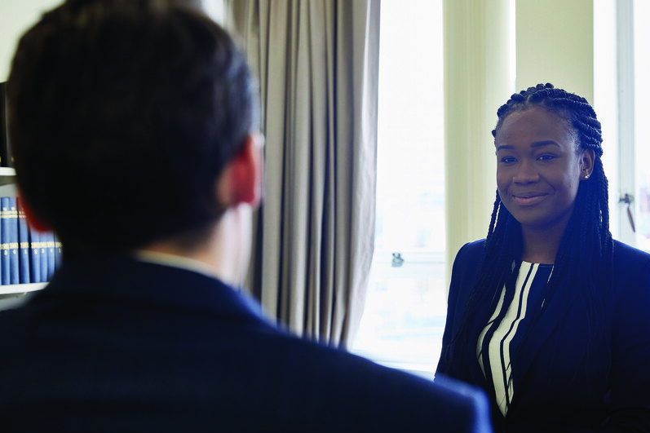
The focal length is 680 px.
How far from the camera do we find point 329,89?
289 centimetres

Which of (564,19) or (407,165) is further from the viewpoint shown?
(407,165)

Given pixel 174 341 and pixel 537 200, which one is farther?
pixel 537 200

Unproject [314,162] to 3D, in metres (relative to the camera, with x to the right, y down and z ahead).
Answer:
(-0.05, -0.23, 2.89)

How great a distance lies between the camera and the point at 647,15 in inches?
113

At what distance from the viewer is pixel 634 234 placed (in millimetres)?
2803

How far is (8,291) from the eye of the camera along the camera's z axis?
7.47 feet

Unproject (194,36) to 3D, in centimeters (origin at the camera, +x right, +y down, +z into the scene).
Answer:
(-9, -12, 44)

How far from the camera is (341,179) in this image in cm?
289

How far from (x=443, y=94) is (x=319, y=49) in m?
0.56

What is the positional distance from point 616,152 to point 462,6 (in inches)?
34.6

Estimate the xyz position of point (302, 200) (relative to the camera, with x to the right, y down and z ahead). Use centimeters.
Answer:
(-10, -7, 287)

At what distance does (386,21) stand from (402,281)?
4.04ft

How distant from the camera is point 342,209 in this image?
2867 mm

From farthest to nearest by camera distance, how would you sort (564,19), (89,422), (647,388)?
(564,19) > (647,388) > (89,422)

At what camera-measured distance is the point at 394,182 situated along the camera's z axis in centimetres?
319

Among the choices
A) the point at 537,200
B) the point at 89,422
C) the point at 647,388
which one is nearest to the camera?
the point at 89,422

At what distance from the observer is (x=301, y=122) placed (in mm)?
2879

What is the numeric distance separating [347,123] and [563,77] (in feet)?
2.85

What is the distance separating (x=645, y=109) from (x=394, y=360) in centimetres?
152

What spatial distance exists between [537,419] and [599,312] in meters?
0.25

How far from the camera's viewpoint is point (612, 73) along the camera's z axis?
9.35ft

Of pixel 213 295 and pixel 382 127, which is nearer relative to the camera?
pixel 213 295
